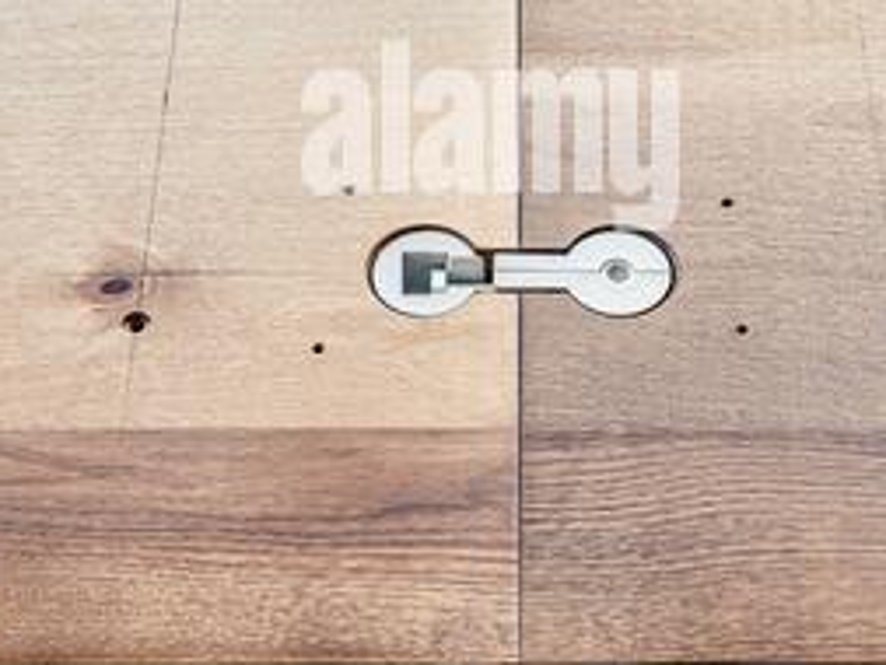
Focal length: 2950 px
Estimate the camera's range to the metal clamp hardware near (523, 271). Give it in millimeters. I'd say 981 mm.
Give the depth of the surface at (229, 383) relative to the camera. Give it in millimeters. Its depth is about 954 mm.
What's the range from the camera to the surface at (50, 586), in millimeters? About 914 mm from the camera.
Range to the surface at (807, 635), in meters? Around 0.905 m.
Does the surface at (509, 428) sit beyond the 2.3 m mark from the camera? No.
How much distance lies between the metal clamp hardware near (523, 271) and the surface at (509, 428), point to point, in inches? Around 2.4 in, point to point.
